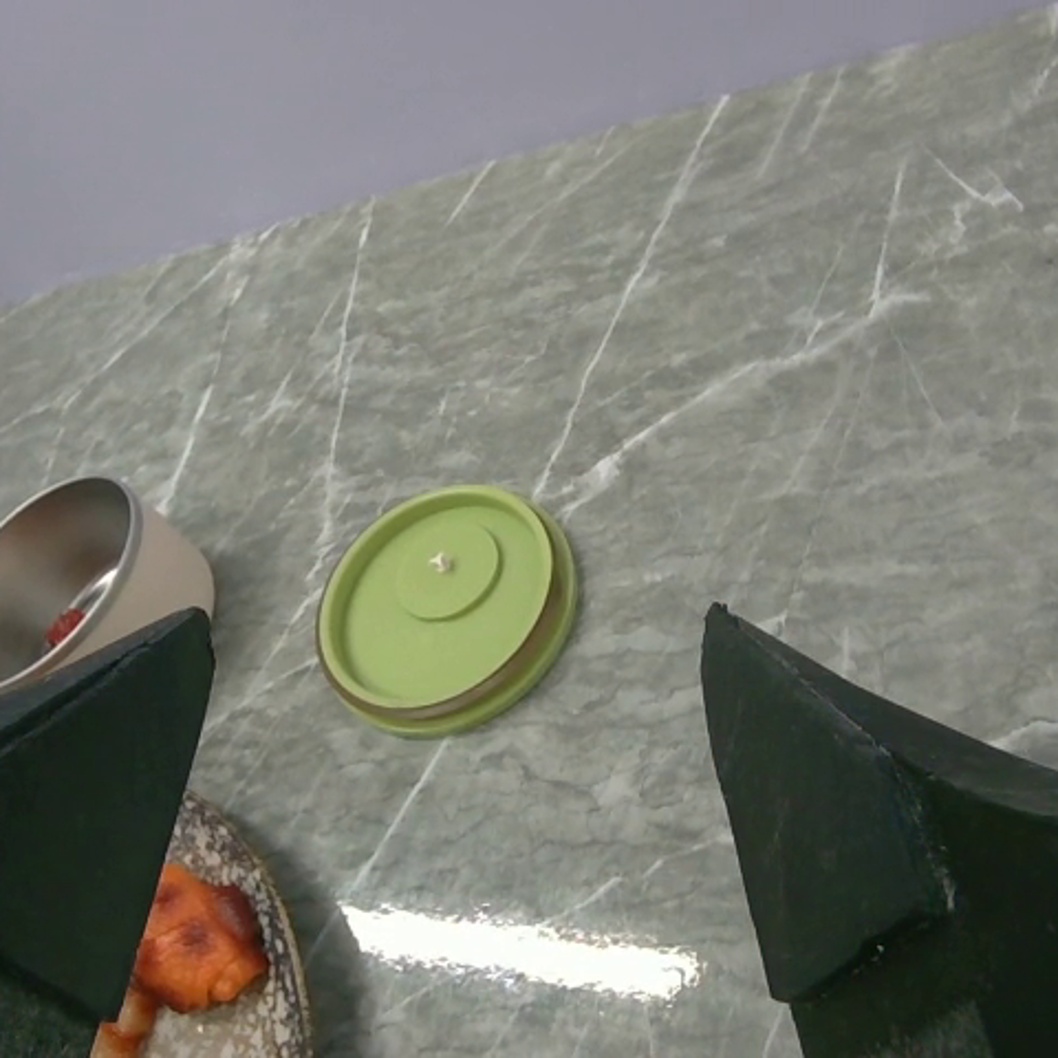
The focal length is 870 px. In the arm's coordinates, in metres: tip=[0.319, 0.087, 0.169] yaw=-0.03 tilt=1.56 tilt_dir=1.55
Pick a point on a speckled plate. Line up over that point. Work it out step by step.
Speckled plate: pixel (267, 1023)
Where the gripper would land: (691, 890)
Offset right in the picture: about -0.140 m
Offset up in the picture: about -0.030 m
Picture right, in the arm's axes = (cos(yaw), sin(yaw)) = (cos(-0.03), sin(-0.03)) = (1.000, -0.030)
Picture up, in the arm's axes = (-sin(yaw), cos(yaw)) = (0.030, 1.000)
Move = offset right * picture right + offset up * picture up = -0.140 * (1.000, -0.030) + (-0.030) * (0.030, 1.000) = (-0.141, -0.026) m
Goal = tip + move = (0.319, 0.087) + (-0.141, -0.026) = (0.178, 0.061) m
Distance to move = sqrt((-0.141)^2 + (-0.026)^2) = 0.143 m
Lined up before moving (within 0.02 m)? 0.143 >= 0.02, so no
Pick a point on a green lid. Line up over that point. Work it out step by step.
Green lid: pixel (448, 607)
Where the gripper would land: (691, 890)
Offset right in the picture: about -0.077 m
Offset up in the picture: about 0.115 m
Picture right, in the arm's axes = (cos(yaw), sin(yaw)) = (cos(-0.03), sin(-0.03)) = (1.000, -0.030)
Picture up, in the arm's axes = (-sin(yaw), cos(yaw)) = (0.030, 1.000)
Move = offset right * picture right + offset up * picture up = -0.077 * (1.000, -0.030) + 0.115 * (0.030, 1.000) = (-0.074, 0.117) m
Goal = tip + move = (0.319, 0.087) + (-0.074, 0.117) = (0.245, 0.204) m
Distance to move = sqrt((-0.074)^2 + 0.117^2) = 0.138 m
Lined up before moving (within 0.02 m)? 0.138 >= 0.02, so no
